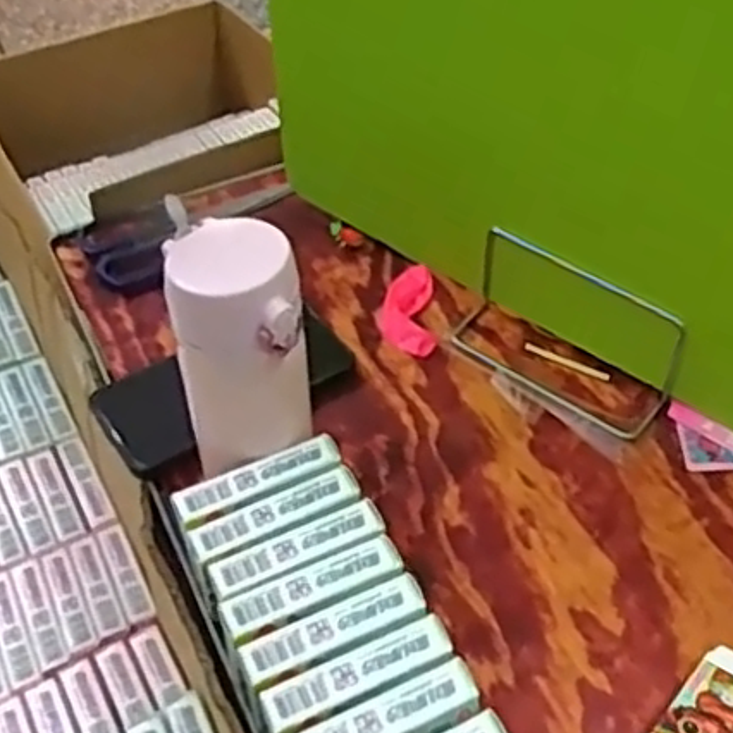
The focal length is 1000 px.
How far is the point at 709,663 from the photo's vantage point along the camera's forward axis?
1.752ft

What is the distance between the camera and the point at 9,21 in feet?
6.92

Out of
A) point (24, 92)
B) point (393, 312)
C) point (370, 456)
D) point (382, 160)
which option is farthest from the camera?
point (24, 92)

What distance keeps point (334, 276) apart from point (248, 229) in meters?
0.25

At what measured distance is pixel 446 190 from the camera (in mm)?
823

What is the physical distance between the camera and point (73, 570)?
752 mm

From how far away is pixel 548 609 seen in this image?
0.57 m

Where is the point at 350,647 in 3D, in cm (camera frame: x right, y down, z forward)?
(-0.7, 13.6, 49.6)

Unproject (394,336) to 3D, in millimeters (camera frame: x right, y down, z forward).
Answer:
(21, -22, 715)

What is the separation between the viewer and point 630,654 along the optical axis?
55.4 cm

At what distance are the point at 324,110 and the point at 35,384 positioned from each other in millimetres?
340

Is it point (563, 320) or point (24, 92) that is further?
point (24, 92)

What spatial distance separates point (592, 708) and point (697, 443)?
0.20 m

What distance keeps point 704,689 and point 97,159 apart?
3.350 feet

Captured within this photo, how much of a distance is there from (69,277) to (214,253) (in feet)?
0.98

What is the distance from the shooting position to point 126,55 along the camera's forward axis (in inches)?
49.98

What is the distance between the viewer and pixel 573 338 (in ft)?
2.29

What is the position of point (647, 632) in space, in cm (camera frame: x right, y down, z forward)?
(15.8, 14.8, 56.2)

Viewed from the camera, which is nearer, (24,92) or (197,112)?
(24,92)

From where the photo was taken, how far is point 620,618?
22.35 inches

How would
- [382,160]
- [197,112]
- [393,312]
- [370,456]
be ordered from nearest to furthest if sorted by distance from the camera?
[370,456], [393,312], [382,160], [197,112]

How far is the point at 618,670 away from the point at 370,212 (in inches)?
16.90

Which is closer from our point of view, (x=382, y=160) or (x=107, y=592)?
(x=107, y=592)
